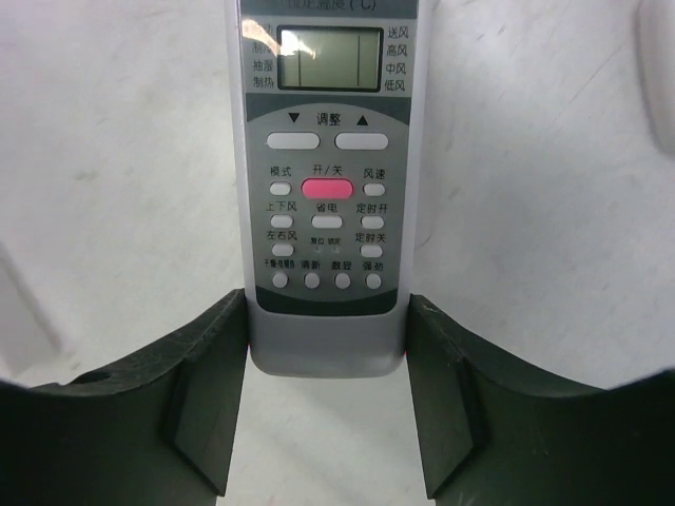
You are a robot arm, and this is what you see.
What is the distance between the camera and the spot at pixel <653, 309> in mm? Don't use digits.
one hundred fifty-one millimetres
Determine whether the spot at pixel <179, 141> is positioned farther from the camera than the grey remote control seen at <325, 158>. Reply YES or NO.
YES
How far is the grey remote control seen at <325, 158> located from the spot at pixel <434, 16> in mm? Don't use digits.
sixty-five millimetres
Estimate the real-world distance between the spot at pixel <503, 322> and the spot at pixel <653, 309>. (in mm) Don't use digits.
fifty-two millimetres
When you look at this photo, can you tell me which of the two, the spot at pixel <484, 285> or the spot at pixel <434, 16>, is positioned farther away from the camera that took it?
the spot at pixel <484, 285>
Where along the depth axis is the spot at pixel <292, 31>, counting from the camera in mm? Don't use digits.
one hundred five millimetres
